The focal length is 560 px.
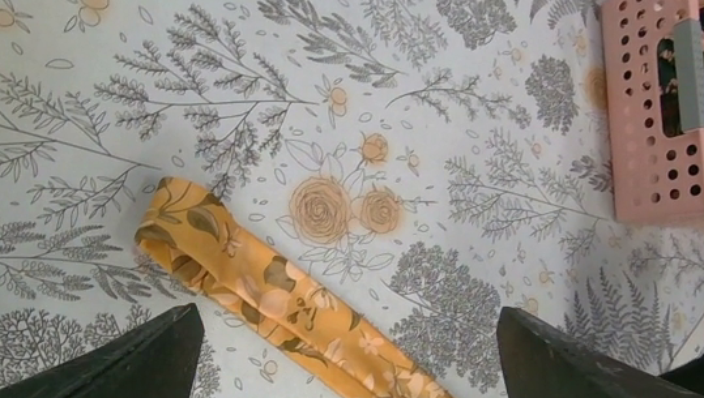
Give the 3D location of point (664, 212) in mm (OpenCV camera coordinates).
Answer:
(235, 10, 421)

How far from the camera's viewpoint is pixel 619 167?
1.512 ft

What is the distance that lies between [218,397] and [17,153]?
0.15 m

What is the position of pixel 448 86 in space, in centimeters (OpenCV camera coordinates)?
(6.6, -7.6, 39.3)

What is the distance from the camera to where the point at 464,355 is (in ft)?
1.19

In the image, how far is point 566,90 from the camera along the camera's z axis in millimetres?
456

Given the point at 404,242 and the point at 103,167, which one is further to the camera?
the point at 404,242

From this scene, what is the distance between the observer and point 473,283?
37.7 cm

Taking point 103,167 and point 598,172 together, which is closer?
point 103,167

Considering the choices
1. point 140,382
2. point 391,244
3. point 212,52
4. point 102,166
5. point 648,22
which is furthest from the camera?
point 648,22

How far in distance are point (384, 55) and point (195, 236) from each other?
0.18m

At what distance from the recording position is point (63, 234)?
0.848 feet

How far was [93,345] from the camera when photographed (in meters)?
0.26

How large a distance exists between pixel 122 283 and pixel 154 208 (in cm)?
4.4

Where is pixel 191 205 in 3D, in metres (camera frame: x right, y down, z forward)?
(-0.074, 0.003, 0.259)

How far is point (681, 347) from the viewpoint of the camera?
48.3 cm

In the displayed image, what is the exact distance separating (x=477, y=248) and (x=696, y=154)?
17.5cm

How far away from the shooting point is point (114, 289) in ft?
0.87

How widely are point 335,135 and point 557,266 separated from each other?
0.20 meters

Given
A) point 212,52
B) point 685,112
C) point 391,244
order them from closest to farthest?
1. point 212,52
2. point 391,244
3. point 685,112

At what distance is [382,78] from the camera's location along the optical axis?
36.6 cm

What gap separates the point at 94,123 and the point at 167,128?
35 mm

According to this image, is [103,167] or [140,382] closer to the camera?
[140,382]
